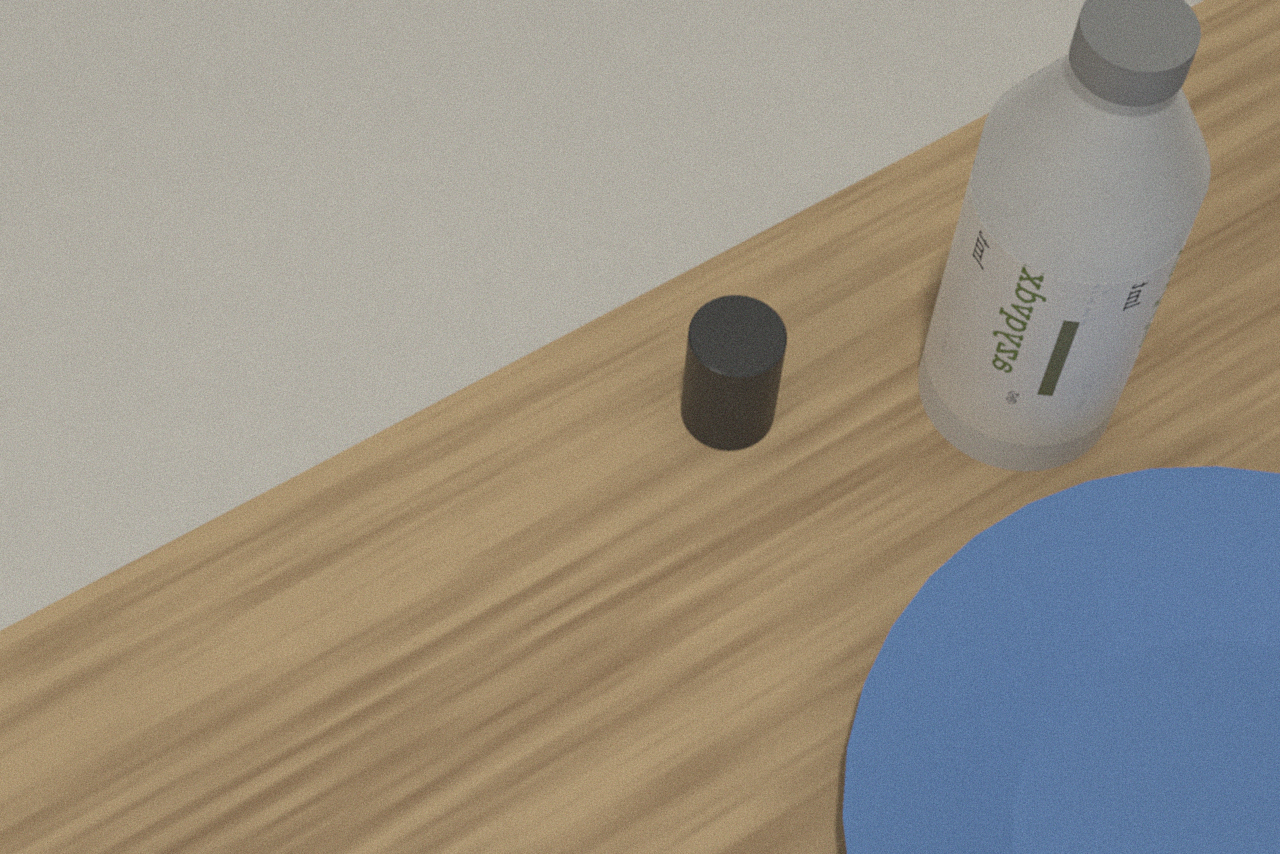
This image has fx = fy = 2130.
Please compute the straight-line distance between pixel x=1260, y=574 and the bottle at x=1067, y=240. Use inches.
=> 5.3in
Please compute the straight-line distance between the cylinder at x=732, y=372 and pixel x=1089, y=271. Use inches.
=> 4.3in
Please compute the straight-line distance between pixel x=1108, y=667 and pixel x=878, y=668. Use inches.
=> 2.8in
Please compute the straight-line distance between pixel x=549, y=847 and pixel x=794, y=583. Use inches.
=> 4.3in
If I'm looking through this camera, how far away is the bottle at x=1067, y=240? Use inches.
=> 21.8in
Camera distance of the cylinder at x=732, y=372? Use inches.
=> 24.2in
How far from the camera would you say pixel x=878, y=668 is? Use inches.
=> 23.3in
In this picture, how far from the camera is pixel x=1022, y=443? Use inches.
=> 25.1in
